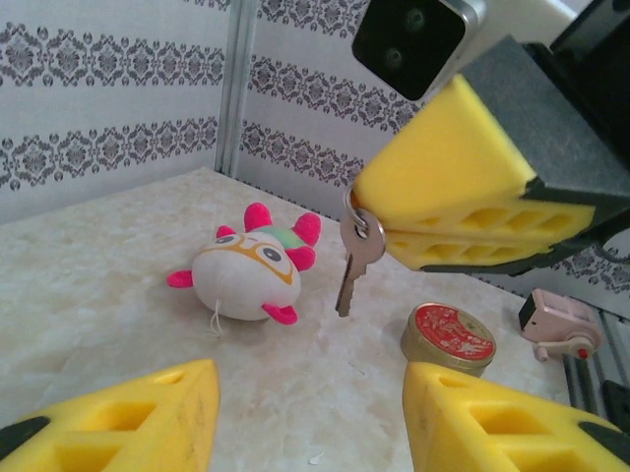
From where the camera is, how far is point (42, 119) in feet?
1.685

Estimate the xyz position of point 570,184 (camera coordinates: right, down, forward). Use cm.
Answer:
(6.0, -1.3, 8.8)

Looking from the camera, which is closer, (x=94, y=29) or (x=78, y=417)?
(x=78, y=417)

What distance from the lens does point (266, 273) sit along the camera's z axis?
0.403 meters

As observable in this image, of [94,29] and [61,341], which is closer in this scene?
[61,341]

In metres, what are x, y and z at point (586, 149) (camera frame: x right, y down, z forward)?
(0.069, -0.022, 0.096)

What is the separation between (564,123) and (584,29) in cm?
5.0

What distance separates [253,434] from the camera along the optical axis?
0.321 metres

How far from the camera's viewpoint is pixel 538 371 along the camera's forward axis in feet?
1.531

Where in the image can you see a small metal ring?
(360,220)

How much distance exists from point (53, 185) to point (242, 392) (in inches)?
17.03

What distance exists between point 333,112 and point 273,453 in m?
0.605

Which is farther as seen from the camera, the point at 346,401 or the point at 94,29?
the point at 94,29

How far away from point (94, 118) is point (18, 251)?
23.2 centimetres

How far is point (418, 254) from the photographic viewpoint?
0.369 ft

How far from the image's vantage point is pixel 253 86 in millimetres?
800

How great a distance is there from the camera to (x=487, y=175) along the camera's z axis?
0.088 meters

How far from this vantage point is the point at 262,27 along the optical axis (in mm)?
749
